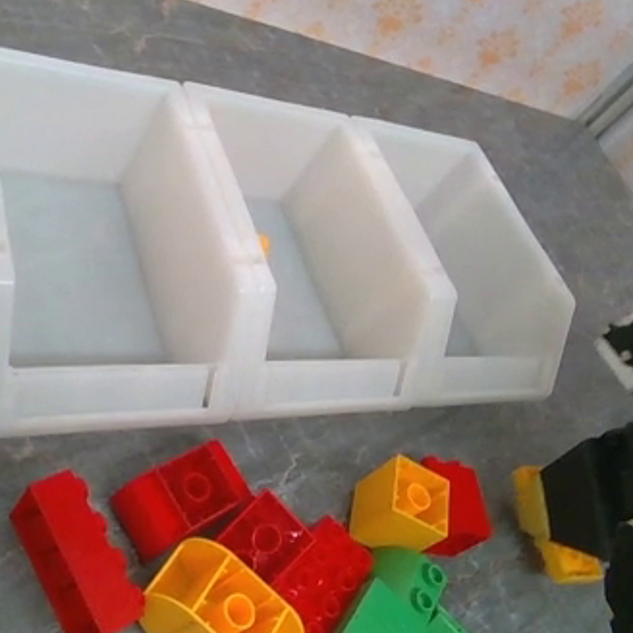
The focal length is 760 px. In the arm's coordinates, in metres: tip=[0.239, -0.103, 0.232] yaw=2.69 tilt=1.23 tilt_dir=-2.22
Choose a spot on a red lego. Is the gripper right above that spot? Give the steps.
Red lego: at (62, 531)
Where the gripper would land: below the image
Offset right in the image ≈ 0.030 m
Offset up in the image ≈ 0.083 m
Image right, in the arm's axes = (cos(yaw), sin(yaw)) = (cos(2.69), sin(2.69)) = (-0.900, 0.436)
Image up, in the arm's axes = (-sin(yaw), cos(yaw)) = (-0.436, -0.900)
Move = offset right × image right + offset up × image up = 0.030 × (-0.900, 0.436) + 0.083 × (-0.436, -0.900) = (-0.063, -0.062) m
Goal = tip + move = (0.239, -0.103) + (-0.063, -0.062) = (0.176, -0.165) m
Distance to move = √((-0.063)² + (-0.062)²) = 0.088 m
Lined up (within 0.02 m)? 0.088 ≥ 0.02, so no
